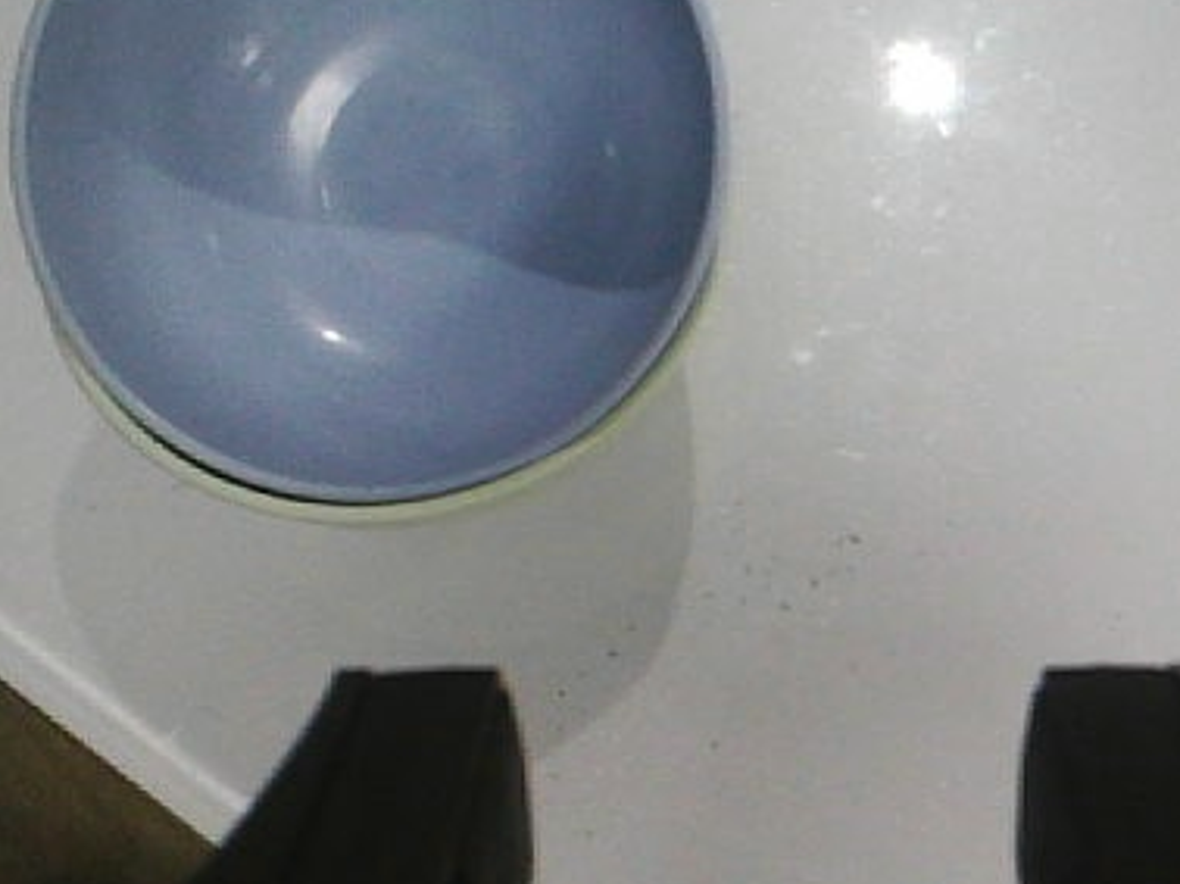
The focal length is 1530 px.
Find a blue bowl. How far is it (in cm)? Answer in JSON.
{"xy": [366, 123], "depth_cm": 35.0}
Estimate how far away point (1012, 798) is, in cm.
31.7
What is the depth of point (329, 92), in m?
0.35
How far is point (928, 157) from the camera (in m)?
0.37
